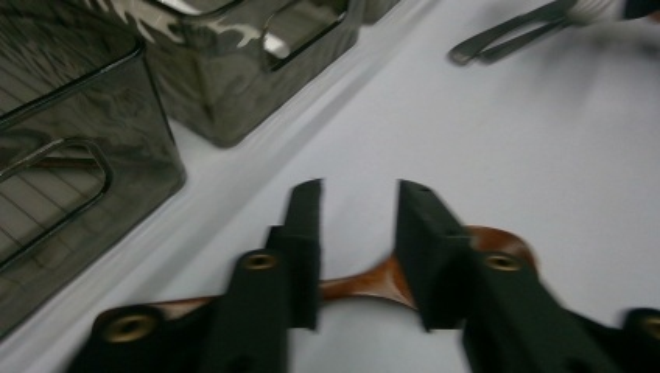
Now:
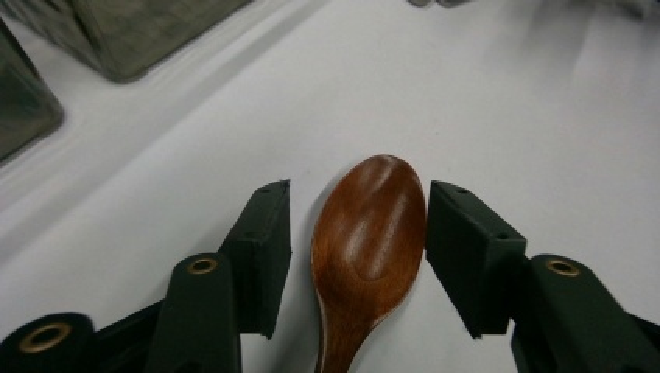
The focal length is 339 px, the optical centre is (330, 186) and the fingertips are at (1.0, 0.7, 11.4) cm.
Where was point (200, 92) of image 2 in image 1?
[286, 152]
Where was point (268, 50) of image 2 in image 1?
[338, 113]
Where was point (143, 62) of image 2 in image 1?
[242, 130]
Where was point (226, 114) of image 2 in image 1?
[309, 170]
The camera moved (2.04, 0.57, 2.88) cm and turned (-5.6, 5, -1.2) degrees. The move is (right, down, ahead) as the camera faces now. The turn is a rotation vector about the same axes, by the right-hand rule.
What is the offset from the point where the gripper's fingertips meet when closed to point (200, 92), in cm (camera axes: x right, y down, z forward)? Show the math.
In image 1: (286, 152)
Lens distortion: small
Without the rotation = (286, 152) rotated by (5.6, -5, 1.2) degrees = (256, 116)
Parallax in x = 256 - 200 = 56 px
Pixels from centre = 256 - 330 = -74 px
Depth = (focal length * move right - pixels from centre * move ahead) / parallax = (339 * 2.04 - (-74) * 2.88) / 56 = (691.56 - (-213.12)) / 56 = 904.68 / 56 = 16.2 cm
Right of the camera = (x - centre x) * depth / focal length = (200 - 330) * 16.2 / 339 = -6.2 cm
Down from the camera = (y - centre y) * depth / focal length = (92 - 186) * 16.2 / 339 = -4.5 cm
From the fingertips = (right, down, depth) - fingertips = (-6.2, -4.5, 16.2) - (1.0, 0.7, 11.4) = (-7.2, -5.2, 4.8) cm
Would closing now pinch that exact spot? no
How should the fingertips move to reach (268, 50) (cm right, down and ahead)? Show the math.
In image 1: (338, 113)
Lens distortion: small
Without the rotation = (338, 113) rotated by (5.6, -5, 1.2) degrees = (310, 77)
Parallax in x = 310 - 268 = 42 px
Pixels from centre = 310 - 330 = -20 px
Depth = (focal length * move right - pixels from centre * move ahead) / parallax = (339 * 2.04 - (-20) * 2.88) / 42 = (691.56 - (-57.6)) / 42 = 749.16 / 42 = 17.8 cm
Right of the camera = (x - centre x) * depth / focal length = (268 - 330) * 17.8 / 339 = -3.3 cm
Down from the camera = (y - centre y) * depth / focal length = (50 - 186) * 17.8 / 339 = -7.1 cm
From the fingertips = (right, down, depth) - fingertips = (-3.3, -7.1, 17.8) - (1.0, 0.7, 11.4) = (-4.3, -7.8, 6.4) cm
Would closing now pinch that exact spot? no
